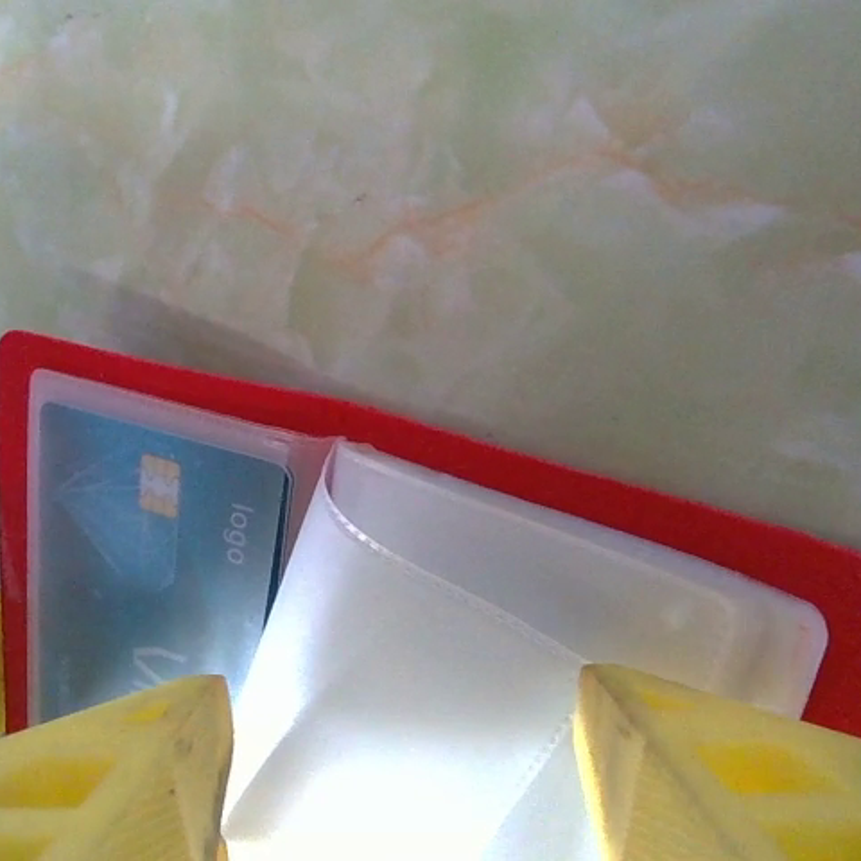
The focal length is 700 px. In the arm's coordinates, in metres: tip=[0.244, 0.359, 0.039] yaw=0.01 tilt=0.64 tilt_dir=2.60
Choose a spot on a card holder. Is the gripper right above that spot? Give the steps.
Card holder: pixel (617, 503)
Where the gripper would land: (453, 664)
Gap right in the image ~ 0.022 m
Gap up in the image ~ 0.025 m
Image right, in the arm's axes = (cos(yaw), sin(yaw)) = (cos(0.01), sin(0.01)) = (1.000, 0.010)
Image up, in the arm's axes = (-sin(yaw), cos(yaw)) = (-0.010, 1.000)
Move = gap right * image right + gap up * image up = 0.022 * (1.000, 0.010) + 0.025 * (-0.010, 1.000) = (0.022, 0.025) m
Target = tip + move = (0.244, 0.359) + (0.022, 0.025) = (0.266, 0.384) m
Length of the move = sqrt(0.022**2 + 0.025**2) = 0.033 m
Lined up (within 0.02 m)? 0.033 >= 0.02, so no
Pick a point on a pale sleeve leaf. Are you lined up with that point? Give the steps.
Pale sleeve leaf: pixel (404, 700)
Where the gripper would land: (453, 664)
Gap right in the image ~ -0.008 m
Gap up in the image ~ -0.008 m
Image right, in the arm's axes = (cos(yaw), sin(yaw)) = (cos(0.01), sin(0.01)) = (1.000, 0.010)
Image up, in the arm's axes = (-sin(yaw), cos(yaw)) = (-0.010, 1.000)
Move = gap right * image right + gap up * image up = -0.008 * (1.000, 0.010) + (-0.008) * (-0.010, 1.000) = (-0.008, -0.008) m
Target = tip + move = (0.244, 0.359) + (-0.008, -0.008) = (0.236, 0.351) m
Length of the move = sqrt((-0.008)**2 + (-0.008)**2) = 0.011 m
Lined up (within 0.02 m)? 0.011 < 0.02, so yes
